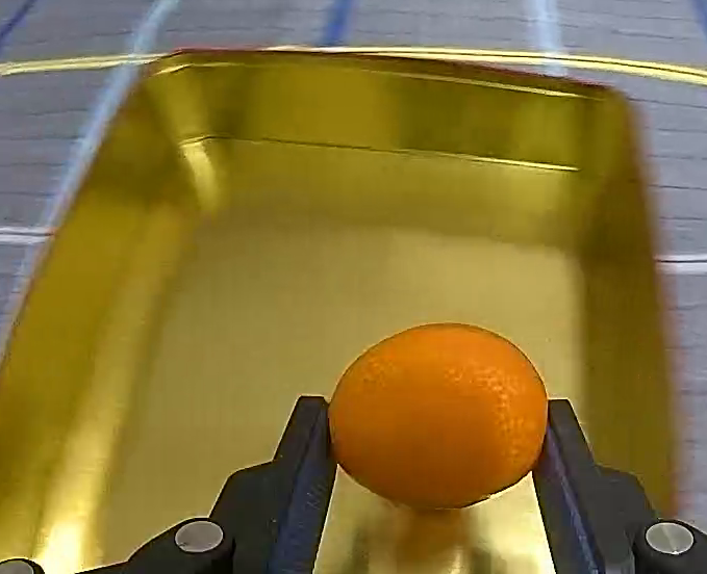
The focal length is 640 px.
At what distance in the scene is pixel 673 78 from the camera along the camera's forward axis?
0.271 metres

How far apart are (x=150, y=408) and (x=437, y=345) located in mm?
127

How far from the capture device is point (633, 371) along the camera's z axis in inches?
6.90

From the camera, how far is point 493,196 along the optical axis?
0.236 m

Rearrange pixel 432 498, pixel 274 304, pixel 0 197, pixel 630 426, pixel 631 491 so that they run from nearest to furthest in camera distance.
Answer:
pixel 631 491, pixel 432 498, pixel 630 426, pixel 274 304, pixel 0 197

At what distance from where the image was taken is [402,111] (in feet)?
0.749

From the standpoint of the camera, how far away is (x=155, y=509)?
7.21 inches

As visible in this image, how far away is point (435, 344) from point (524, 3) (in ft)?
0.868

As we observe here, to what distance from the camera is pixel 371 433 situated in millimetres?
105

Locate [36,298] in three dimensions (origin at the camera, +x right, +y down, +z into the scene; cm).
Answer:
(-9.2, 0.5, 17.0)

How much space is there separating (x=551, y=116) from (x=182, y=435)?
166 millimetres

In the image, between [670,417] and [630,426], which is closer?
[670,417]

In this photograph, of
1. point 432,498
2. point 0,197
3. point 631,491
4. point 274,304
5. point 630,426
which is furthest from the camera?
point 0,197

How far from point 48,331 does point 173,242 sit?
6.8 cm

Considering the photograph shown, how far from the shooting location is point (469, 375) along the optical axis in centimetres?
10.4

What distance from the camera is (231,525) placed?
0.271 ft

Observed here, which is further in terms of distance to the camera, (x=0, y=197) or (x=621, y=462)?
(x=0, y=197)

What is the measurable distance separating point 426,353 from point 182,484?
115 mm

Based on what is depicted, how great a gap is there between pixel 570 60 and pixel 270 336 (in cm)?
19.2

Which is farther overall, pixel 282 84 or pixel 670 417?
pixel 282 84

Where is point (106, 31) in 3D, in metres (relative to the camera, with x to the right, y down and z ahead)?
(-0.139, -0.137, 0.314)

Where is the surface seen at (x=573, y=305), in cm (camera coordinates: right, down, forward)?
(7.5, 0.7, 21.1)

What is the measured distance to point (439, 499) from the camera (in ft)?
0.347
